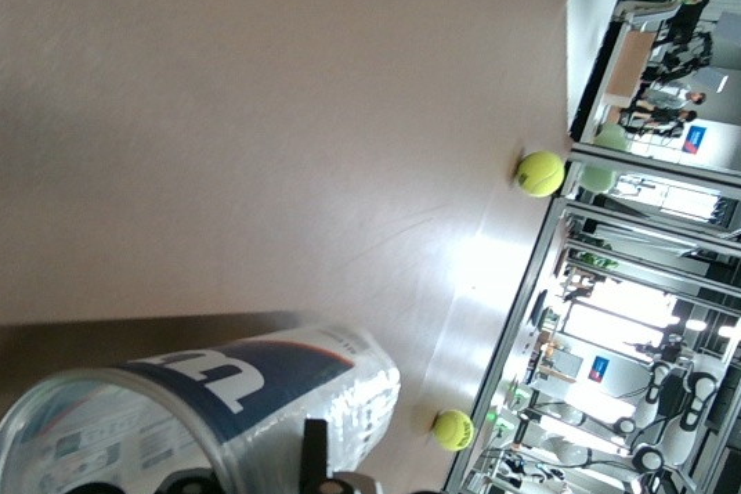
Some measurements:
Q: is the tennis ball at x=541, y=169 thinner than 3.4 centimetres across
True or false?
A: false
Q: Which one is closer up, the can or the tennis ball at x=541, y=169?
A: the can
